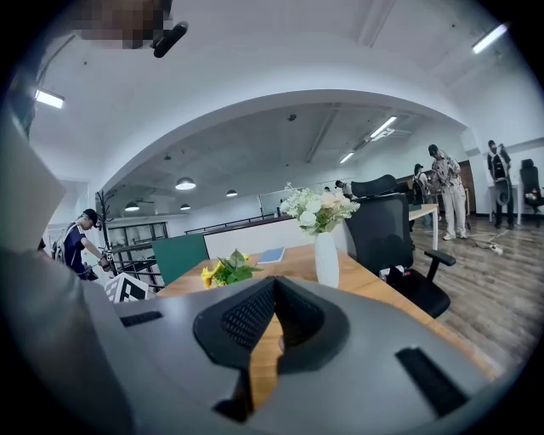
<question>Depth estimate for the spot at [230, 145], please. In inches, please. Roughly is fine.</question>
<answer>It's roughly 150 in from the lens.</answer>
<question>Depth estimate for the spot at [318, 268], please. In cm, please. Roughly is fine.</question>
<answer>39 cm.</answer>
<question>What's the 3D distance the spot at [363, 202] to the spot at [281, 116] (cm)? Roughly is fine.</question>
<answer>Estimated: 333 cm.</answer>
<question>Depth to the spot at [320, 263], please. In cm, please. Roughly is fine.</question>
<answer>Looks like 38 cm.</answer>
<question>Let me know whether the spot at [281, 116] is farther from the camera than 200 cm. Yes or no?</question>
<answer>yes</answer>
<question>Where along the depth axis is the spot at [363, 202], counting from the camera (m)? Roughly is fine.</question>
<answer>I'd say 0.84 m.</answer>
